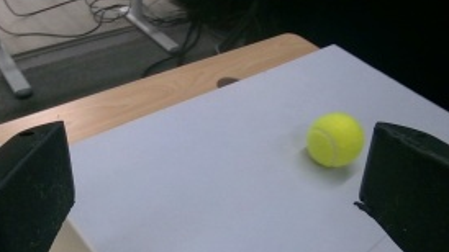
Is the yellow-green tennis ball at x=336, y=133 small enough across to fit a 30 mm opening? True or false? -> false
